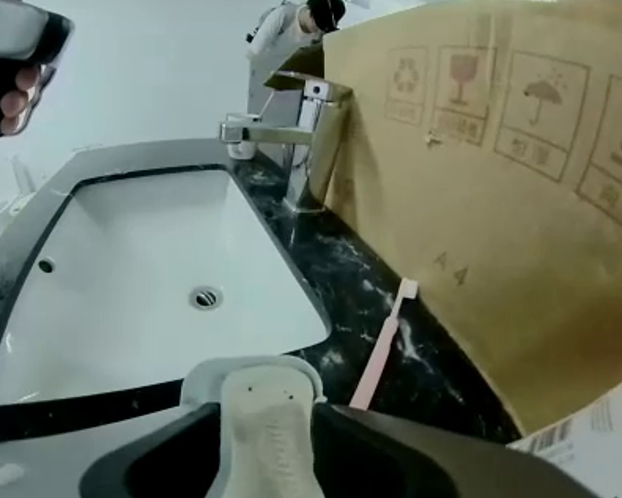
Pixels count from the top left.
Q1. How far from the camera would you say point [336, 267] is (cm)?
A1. approximately 26.1 cm

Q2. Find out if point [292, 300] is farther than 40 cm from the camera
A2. nope

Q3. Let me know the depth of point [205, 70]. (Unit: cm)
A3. approximately 144.7 cm

